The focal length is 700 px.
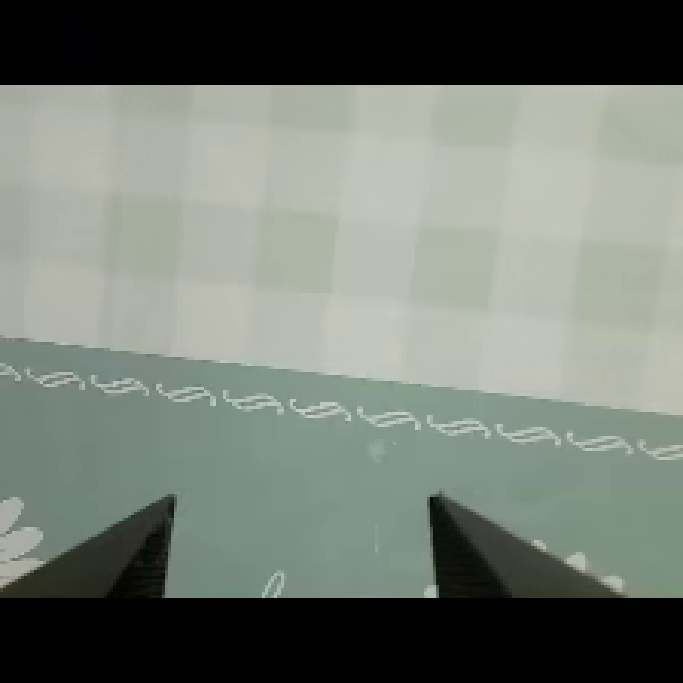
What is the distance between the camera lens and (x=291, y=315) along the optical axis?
1.170 ft

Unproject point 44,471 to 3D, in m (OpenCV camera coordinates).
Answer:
(-0.135, 0.048, 0.374)

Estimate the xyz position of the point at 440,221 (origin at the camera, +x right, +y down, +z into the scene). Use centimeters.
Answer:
(7.1, -7.9, 34.5)

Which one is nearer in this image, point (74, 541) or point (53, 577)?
point (53, 577)

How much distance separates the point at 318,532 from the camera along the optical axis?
1.198ft

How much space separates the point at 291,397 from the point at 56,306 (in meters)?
0.132

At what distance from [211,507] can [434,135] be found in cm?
21.9

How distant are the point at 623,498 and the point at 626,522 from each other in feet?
0.041

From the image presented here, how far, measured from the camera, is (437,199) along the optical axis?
1.130ft

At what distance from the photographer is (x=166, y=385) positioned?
1.199 ft

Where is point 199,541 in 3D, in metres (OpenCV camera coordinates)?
(-0.051, 0.085, 0.371)

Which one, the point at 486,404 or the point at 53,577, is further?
the point at 486,404

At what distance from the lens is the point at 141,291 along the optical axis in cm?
36.2

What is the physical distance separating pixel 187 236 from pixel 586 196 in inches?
7.77

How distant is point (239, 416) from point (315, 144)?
0.466 feet

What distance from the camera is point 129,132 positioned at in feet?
1.160

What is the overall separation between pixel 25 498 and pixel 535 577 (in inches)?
12.00

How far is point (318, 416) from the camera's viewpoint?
0.360m

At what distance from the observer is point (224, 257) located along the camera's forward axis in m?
0.356

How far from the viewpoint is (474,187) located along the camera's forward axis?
0.342m

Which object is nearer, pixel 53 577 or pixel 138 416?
pixel 53 577
